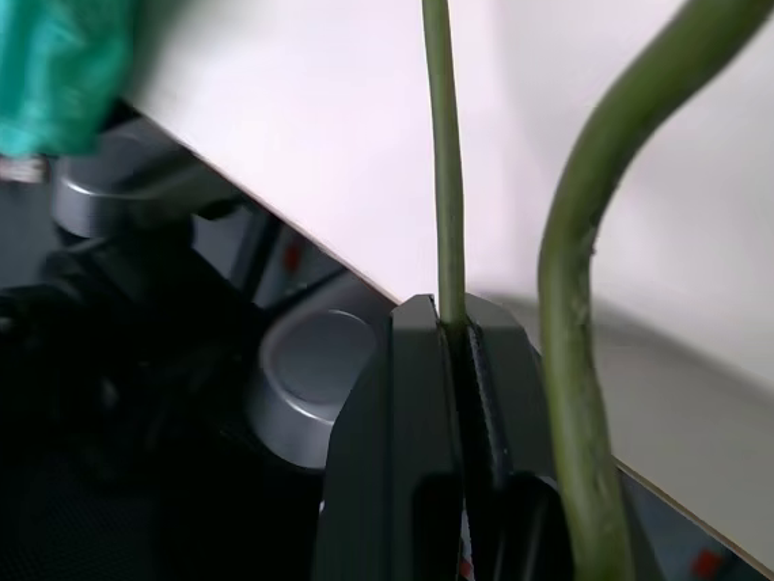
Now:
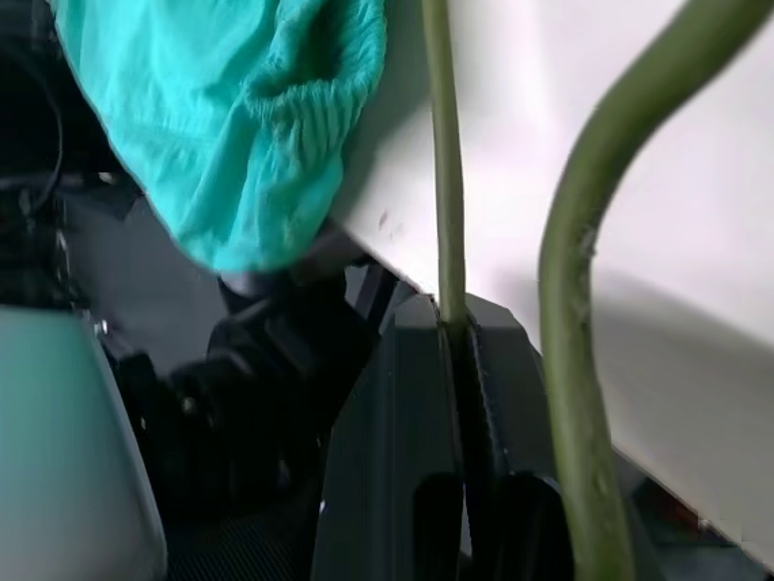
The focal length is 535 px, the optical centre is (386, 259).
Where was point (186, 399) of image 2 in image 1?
[0, 318]
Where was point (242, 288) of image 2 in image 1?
[81, 230]
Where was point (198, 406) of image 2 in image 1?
[15, 325]
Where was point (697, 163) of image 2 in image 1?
[391, 11]
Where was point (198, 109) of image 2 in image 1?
out of view
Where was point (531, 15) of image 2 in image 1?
out of view
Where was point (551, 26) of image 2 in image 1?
out of view
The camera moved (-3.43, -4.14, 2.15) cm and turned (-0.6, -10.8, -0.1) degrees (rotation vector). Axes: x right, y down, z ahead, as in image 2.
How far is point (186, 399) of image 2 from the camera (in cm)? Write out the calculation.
Same point in image 1: (0, 318)
Lens distortion: small
Corrected for the turn = (0, 318) rotated by (0.6, 10.8, 0.1) degrees = (137, 306)
Shift in y = 306 - 399 = -93 px
Pixels from centre = 306 - 259 = 47 px
Depth = (focal length * move down - pixels from centre * move ahead) / shift = (535 * (-4.14) - 47 * 2.15) / (-93) = (-2214.9 - 101.05) / (-93) = -2315.95 / (-93) = 24.9 cm
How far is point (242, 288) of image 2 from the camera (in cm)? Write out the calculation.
Same point in image 1: (81, 230)
Lens distortion: small
Corrected for the turn = (81, 230) rotated by (0.6, 10.8, 0.1) degrees = (203, 227)
Shift in y = 227 - 288 = -61 px
Pixels from centre = 227 - 259 = -32 px
Depth = (focal length * move down - pixels from centre * move ahead) / shift = (535 * (-4.14) - (-32) * 2.15) / (-61) = (-2214.9 - (-68.8)) / (-61) = -2146.1 / (-61) = 35.2 cm
